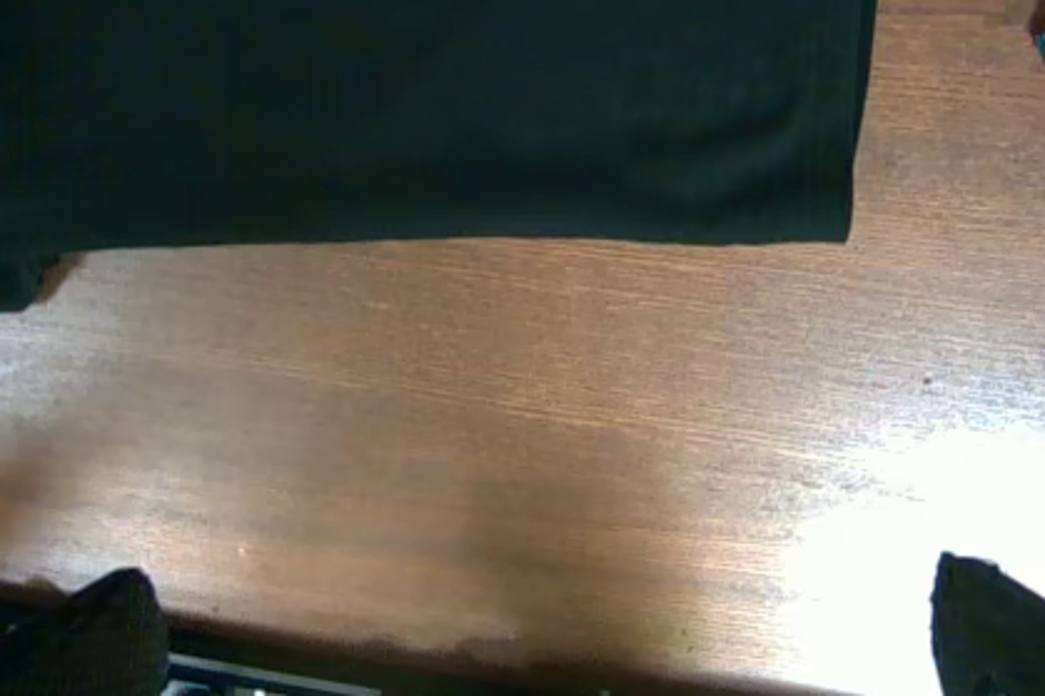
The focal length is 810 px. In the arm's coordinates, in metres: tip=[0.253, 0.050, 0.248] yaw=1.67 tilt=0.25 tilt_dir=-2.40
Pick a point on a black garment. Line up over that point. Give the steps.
Black garment: at (68, 58)
Where the gripper would land: (614, 260)
Offset right in the picture ≈ -0.243 m
Offset up in the picture ≈ 0.084 m
Picture right, in the arm's axes = (cos(yaw), sin(yaw)) = (cos(1.67), sin(1.67)) = (-0.099, 0.995)
Picture up, in the arm's axes = (-sin(yaw), cos(yaw)) = (-0.995, -0.099)
Move = offset right * picture right + offset up * picture up = -0.243 * (-0.099, 0.995) + 0.084 * (-0.995, -0.099) = (-0.060, -0.250) m
Target = tip + move = (0.253, 0.050) + (-0.060, -0.250) = (0.193, -0.200) m
Distance to move = sqrt((-0.060)^2 + (-0.250)^2) = 0.257 m
Lined up before the move (within 0.02 m)? 0.257 >= 0.02, so no
